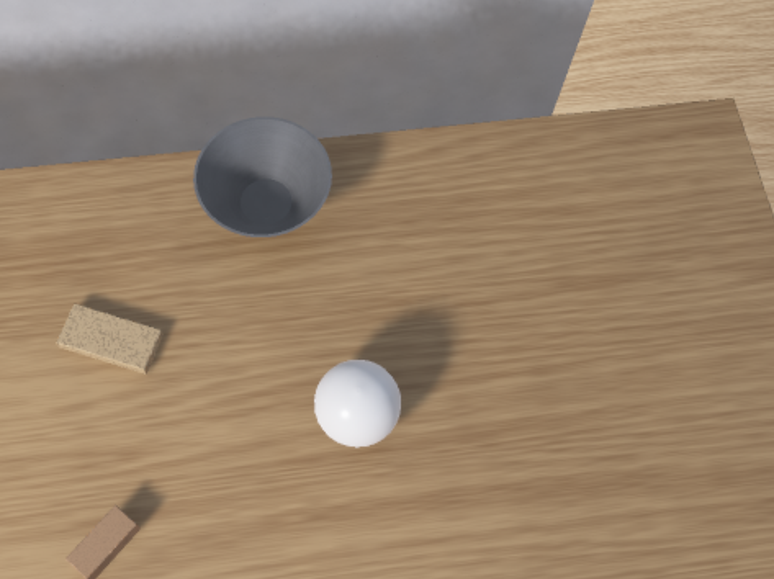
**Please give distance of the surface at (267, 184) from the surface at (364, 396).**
237 millimetres

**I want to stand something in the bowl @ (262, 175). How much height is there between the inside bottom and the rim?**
47 millimetres

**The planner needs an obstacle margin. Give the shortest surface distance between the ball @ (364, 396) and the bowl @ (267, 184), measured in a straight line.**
116 millimetres

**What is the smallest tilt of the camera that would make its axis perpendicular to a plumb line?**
67 deg

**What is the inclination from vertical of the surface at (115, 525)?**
90 deg

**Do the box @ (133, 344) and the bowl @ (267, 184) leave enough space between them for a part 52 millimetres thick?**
yes

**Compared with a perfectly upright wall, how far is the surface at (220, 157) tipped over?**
35 deg

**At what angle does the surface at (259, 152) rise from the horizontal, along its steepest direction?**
54 deg

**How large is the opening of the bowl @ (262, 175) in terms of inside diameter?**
111 millimetres

